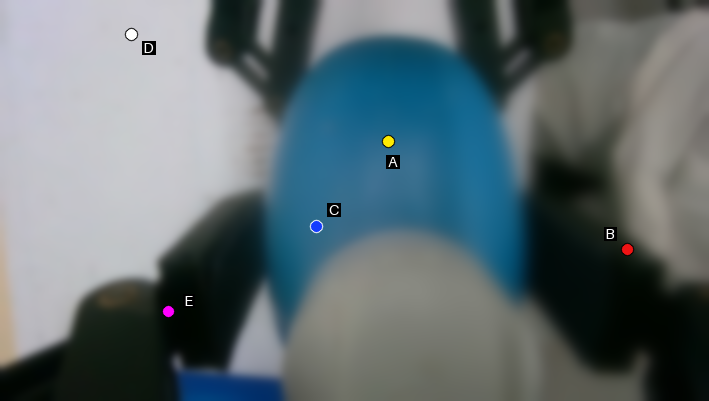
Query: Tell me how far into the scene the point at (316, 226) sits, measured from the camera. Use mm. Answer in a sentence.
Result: The point at (316, 226) lies at roughly 68mm from the camera.
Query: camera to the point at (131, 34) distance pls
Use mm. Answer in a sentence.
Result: The point at (131, 34) lies at roughly 324mm from the camera.
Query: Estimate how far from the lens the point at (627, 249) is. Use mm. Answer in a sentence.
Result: From the lens, the point at (627, 249) is about 68mm away.
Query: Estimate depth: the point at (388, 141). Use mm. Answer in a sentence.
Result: The distance from the camera to the point at (388, 141) is 68mm.
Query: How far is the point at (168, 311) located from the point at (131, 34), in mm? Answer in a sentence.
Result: Going straight from the point at (168, 311) to the point at (131, 34) covers 349mm.
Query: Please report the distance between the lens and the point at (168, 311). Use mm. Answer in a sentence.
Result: Along the camera's viewing axis, the point at (168, 311) is 69mm out.
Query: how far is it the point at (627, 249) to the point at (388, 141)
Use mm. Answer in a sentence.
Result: In the real scene, the point at (627, 249) and the point at (388, 141) are separated by 49mm, point to point.
